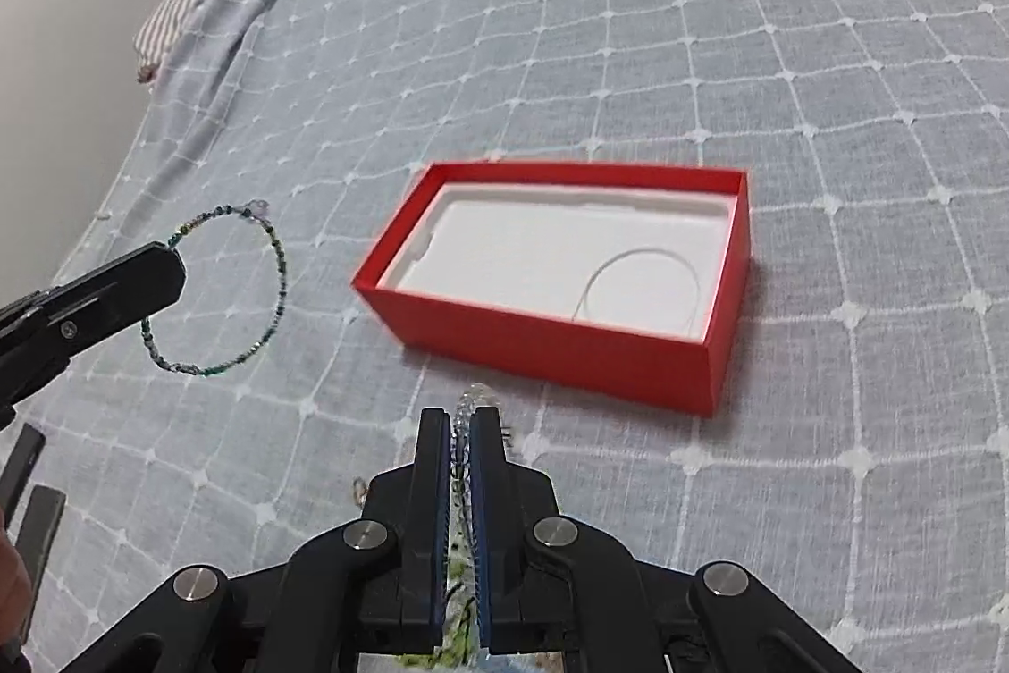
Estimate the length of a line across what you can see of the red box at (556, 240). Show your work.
Actual span: about 10.7 cm
Edge pixels: (530, 376), (572, 163)
Apparent span = sqrt((572 - 530)^2 + (376 - 163)^2) = 217 px
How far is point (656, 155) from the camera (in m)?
0.33
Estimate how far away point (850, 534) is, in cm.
15.1
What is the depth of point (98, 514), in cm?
34.4
